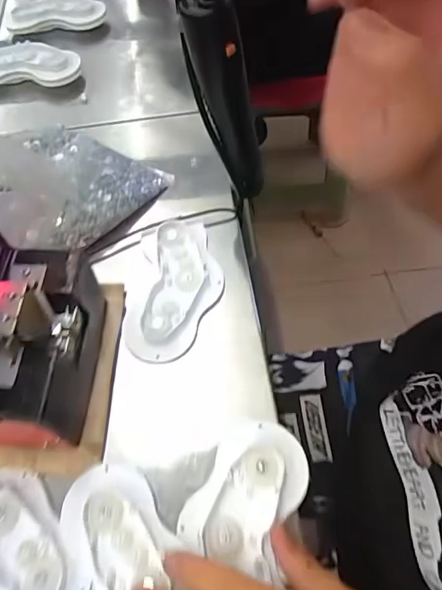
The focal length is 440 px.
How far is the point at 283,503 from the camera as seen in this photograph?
30.7cm

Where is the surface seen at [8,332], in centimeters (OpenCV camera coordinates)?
(-12.9, 2.2, 26.2)

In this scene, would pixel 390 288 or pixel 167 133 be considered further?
pixel 390 288

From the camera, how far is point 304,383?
48.4 centimetres

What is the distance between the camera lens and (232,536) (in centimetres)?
30.0

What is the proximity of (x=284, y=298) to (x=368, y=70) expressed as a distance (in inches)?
42.61

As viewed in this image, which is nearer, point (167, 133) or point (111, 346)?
point (111, 346)

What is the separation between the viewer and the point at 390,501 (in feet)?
1.344

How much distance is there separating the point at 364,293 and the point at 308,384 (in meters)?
0.846

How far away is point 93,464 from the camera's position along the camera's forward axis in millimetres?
318

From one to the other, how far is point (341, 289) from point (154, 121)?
2.861 ft

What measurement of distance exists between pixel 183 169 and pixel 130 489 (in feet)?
1.327

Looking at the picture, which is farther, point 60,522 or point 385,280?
point 385,280

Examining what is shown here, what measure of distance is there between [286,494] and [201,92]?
302 millimetres

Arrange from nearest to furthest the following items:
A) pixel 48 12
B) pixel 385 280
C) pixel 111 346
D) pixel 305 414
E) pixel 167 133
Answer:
pixel 111 346, pixel 305 414, pixel 167 133, pixel 48 12, pixel 385 280

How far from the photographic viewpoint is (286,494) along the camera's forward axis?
0.310 metres

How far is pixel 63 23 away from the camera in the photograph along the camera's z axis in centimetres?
61.2

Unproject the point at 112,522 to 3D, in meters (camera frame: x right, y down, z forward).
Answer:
(-0.073, 0.152, 0.304)

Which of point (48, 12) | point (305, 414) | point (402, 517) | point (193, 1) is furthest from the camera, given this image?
point (48, 12)

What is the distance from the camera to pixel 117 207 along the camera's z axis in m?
0.423

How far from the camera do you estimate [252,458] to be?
0.322 m

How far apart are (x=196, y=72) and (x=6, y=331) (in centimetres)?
23.0

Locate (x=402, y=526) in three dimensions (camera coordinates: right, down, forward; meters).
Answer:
(0.150, 0.192, 0.398)
